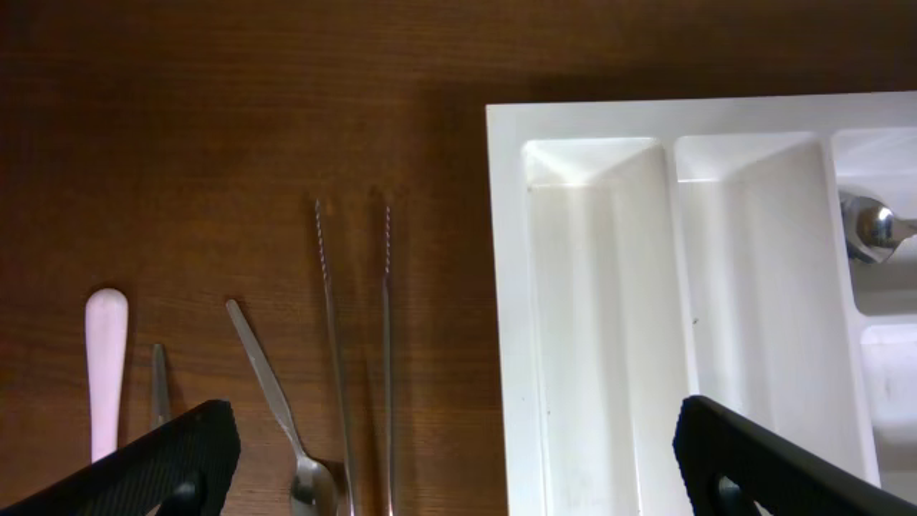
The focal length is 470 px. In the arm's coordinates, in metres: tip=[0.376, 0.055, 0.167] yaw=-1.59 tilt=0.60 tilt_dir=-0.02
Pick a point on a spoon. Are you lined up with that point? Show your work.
Spoon: pixel (877, 231)
Spot straight below the gripper: (456, 361)
Gap right in the picture ≈ 0.240 m
Gap up in the picture ≈ 0.077 m
Picture right, in the arm's axes = (cos(yaw), sin(yaw)) = (cos(-1.59), sin(-1.59)) = (-0.019, -1.000)
Picture up, in the arm's axes = (-sin(yaw), cos(yaw)) = (1.000, -0.019)
Move = gap right × picture right + gap up × picture up = 0.240 × (-0.019, -1.000) + 0.077 × (1.000, -0.019) = (0.072, -0.241) m
New position = tip + move = (0.376, 0.055) + (0.072, -0.241) = (0.448, -0.186) m
Distance to move = √(0.072² + (-0.241)²) = 0.252 m
Lined up (within 0.02 m)? 0.252 ≥ 0.02, so no
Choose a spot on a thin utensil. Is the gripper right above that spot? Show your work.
Thin utensil: pixel (325, 273)
Spot straight below the gripper: (456, 361)
Gap right in the picture ≈ -0.077 m
Gap up in the picture ≈ 0.050 m
Picture right, in the arm's axes = (cos(yaw), sin(yaw)) = (cos(-1.59), sin(-1.59)) = (-0.019, -1.000)
Picture up, in the arm's axes = (-sin(yaw), cos(yaw)) = (1.000, -0.019)
Move = gap right × picture right + gap up × picture up = -0.077 × (-0.019, -1.000) + 0.050 × (1.000, -0.019) = (0.051, 0.076) m
New position = tip + move = (0.376, 0.055) + (0.051, 0.076) = (0.427, 0.131) m
Distance to move = √(0.051² + 0.076²) = 0.092 m
Lined up (within 0.02 m)? 0.092 ≥ 0.02, so no
